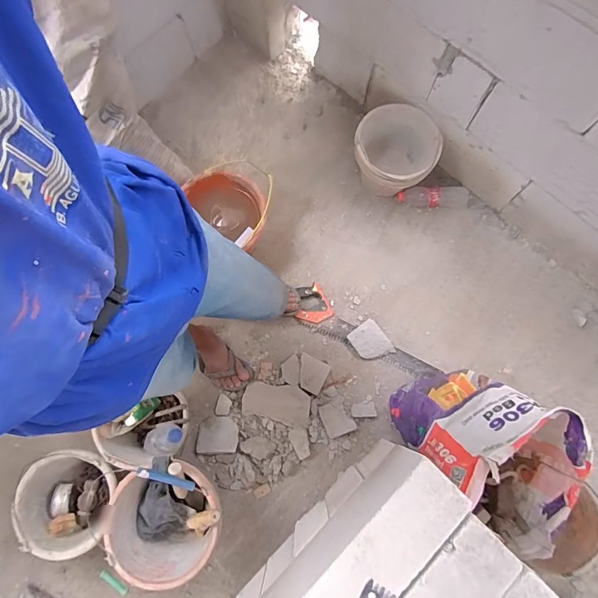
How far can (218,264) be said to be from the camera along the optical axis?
61.6 centimetres

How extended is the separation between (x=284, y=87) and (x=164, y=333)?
1335mm

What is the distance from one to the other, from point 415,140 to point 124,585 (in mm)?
1489

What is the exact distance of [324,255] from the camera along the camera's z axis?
134.3 cm

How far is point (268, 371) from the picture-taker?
123.8 centimetres

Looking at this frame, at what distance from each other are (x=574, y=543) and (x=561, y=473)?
1.048ft

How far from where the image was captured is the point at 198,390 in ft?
4.028

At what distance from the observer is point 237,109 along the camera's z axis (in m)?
1.476

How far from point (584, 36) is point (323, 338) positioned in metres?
0.945

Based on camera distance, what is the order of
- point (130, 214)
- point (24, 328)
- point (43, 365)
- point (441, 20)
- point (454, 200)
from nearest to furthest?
point (24, 328)
point (43, 365)
point (130, 214)
point (441, 20)
point (454, 200)

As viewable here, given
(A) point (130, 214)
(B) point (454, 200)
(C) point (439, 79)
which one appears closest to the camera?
(A) point (130, 214)

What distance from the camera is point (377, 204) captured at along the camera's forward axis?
4.529 ft

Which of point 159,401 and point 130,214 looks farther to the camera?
point 159,401

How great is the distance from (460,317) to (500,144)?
525 millimetres

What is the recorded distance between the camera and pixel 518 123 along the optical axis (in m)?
1.039

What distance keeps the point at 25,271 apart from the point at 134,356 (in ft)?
0.693

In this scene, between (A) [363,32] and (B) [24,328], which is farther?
(A) [363,32]

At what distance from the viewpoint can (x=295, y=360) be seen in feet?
4.083

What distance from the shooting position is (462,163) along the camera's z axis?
1.297 metres

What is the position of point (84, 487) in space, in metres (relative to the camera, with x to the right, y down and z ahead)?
(-0.600, 0.528, 1.109)

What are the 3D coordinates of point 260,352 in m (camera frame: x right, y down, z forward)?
(-0.122, 0.169, 1.260)

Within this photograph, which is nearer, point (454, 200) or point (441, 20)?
point (441, 20)

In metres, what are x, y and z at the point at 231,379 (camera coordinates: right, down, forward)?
(-0.206, 0.243, 1.204)
